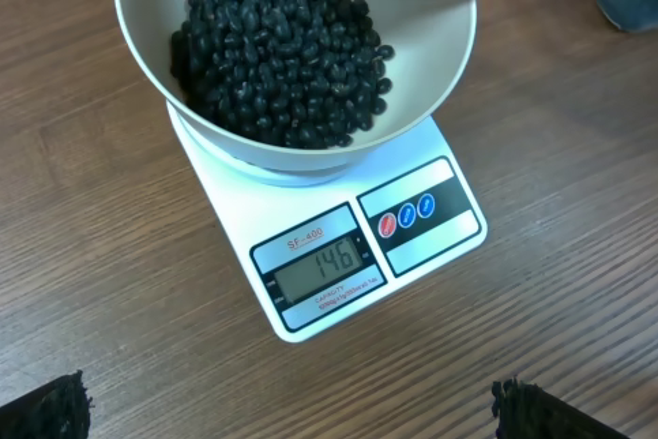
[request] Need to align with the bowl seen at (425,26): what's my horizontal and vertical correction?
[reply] Adjust 6.8cm right and 7.4cm up.
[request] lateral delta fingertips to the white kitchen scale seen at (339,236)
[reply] It comes to 2.2cm right.
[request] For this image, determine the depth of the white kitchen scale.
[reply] 26.8cm.
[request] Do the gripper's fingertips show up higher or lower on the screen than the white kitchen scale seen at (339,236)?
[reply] In the shot, the gripper's fingertips appear lower than the white kitchen scale seen at (339,236).
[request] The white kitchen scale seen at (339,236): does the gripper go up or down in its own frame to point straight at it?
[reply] Move the gripper down.
